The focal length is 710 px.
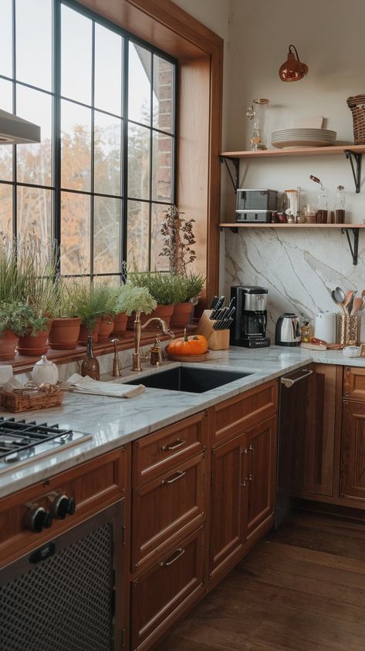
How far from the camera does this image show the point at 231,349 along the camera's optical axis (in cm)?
412

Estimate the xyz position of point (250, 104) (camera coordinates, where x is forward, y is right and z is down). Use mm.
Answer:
(4492, 430, -1401)

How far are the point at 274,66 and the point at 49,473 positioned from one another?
132 inches

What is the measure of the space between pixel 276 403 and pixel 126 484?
4.72ft

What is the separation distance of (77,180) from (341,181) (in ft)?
5.48

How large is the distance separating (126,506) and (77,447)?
0.35 m

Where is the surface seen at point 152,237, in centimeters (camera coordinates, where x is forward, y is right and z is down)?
(418, -18, -52)

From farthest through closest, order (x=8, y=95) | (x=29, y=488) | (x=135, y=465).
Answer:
1. (x=8, y=95)
2. (x=135, y=465)
3. (x=29, y=488)

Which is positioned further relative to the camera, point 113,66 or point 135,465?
point 113,66

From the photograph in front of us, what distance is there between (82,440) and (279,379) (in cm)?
164

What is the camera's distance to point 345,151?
405 centimetres

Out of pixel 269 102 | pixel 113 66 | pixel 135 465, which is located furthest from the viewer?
pixel 269 102

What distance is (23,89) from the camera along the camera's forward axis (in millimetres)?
3059

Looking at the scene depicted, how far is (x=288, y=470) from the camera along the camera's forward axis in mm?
3754

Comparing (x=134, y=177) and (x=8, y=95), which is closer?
(x=8, y=95)

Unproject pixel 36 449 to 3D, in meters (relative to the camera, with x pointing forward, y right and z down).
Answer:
(2.00, -0.41, 0.35)

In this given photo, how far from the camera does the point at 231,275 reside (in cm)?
466

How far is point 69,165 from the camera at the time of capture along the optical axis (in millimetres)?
3408

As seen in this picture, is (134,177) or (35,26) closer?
(35,26)

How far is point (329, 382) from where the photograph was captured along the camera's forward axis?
3887 mm

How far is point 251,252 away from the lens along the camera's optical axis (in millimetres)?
4578

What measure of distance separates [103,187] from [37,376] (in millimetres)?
1366

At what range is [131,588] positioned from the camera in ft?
7.67
